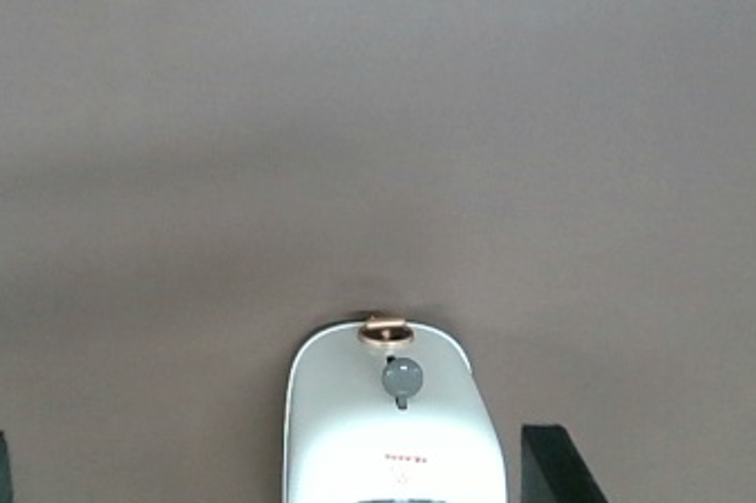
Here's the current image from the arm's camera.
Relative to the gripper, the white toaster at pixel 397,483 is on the right.
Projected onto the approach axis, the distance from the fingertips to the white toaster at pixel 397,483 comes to 12.9 in.
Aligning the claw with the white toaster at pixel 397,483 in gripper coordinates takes 2.3 in to the right and 7.5 in down.
